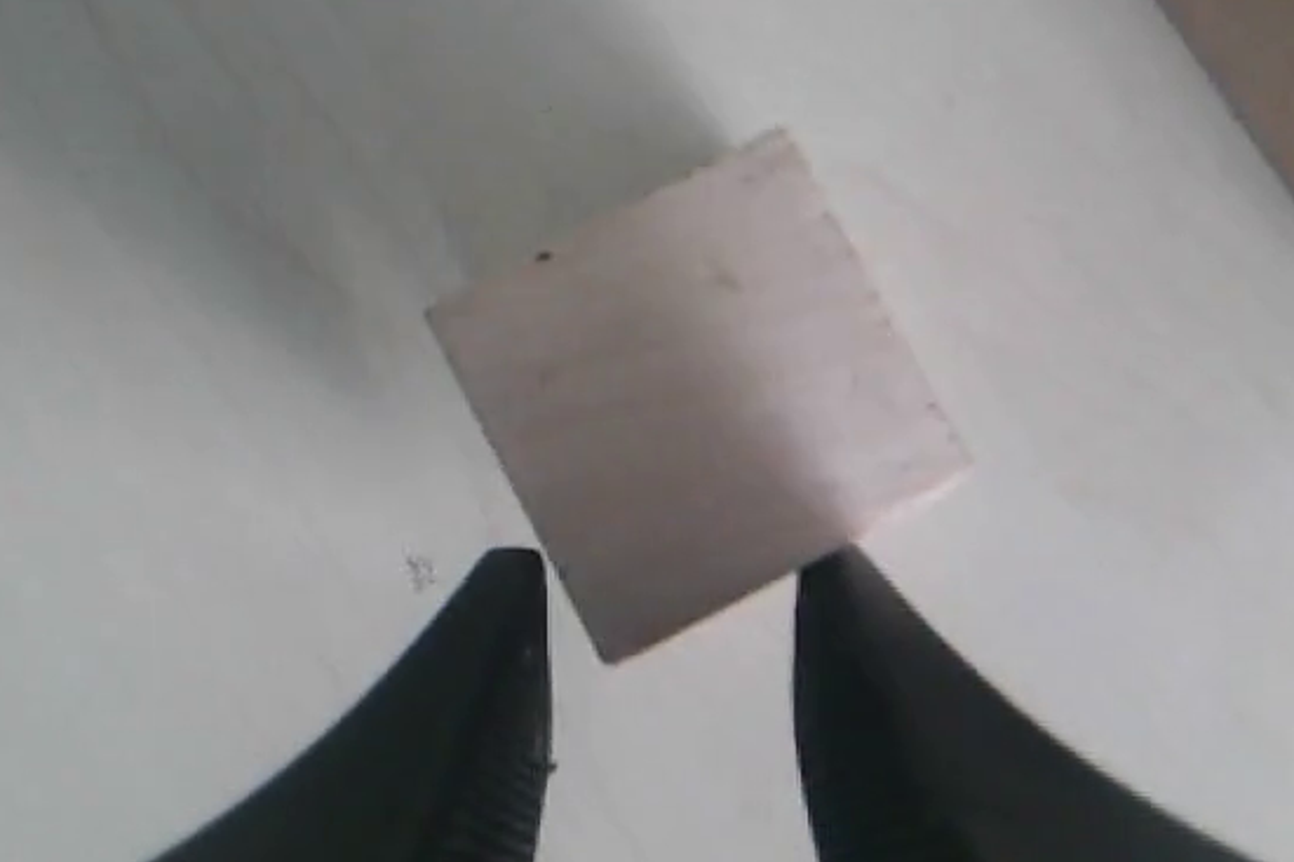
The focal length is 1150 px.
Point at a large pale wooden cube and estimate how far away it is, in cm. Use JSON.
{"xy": [701, 400], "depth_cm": 11.3}
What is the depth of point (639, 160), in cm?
15.6
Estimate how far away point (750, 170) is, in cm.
11.2
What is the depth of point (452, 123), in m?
0.16
